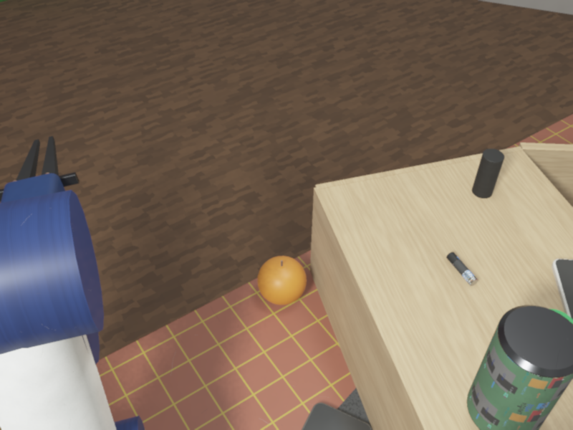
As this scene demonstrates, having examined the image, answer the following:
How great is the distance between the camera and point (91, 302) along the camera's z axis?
0.414 metres

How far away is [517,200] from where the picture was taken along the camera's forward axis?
2.463ft

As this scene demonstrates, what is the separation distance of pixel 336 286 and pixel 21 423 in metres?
0.406

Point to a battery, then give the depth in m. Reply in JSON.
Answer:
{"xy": [462, 269], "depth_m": 0.660}

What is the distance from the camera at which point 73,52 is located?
2.620 meters

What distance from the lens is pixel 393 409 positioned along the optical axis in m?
0.618

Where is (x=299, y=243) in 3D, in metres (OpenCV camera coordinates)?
(0.038, 0.086, 1.835)

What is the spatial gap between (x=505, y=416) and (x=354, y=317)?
0.226 metres

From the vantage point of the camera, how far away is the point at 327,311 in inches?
32.41

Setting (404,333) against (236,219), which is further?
(236,219)

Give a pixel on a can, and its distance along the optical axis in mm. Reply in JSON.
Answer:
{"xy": [523, 370], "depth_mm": 453}

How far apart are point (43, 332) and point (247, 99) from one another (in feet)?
6.709

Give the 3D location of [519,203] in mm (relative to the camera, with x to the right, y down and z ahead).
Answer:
(290, -15, 747)

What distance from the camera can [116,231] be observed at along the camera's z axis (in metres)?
1.867

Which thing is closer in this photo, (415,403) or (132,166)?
(415,403)

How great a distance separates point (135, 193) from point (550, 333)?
5.535ft

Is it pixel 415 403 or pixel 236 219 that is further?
pixel 236 219

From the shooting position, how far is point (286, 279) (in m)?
0.800

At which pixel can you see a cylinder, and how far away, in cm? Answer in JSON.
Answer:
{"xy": [488, 173], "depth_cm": 72.3}

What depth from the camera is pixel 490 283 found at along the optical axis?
658 millimetres
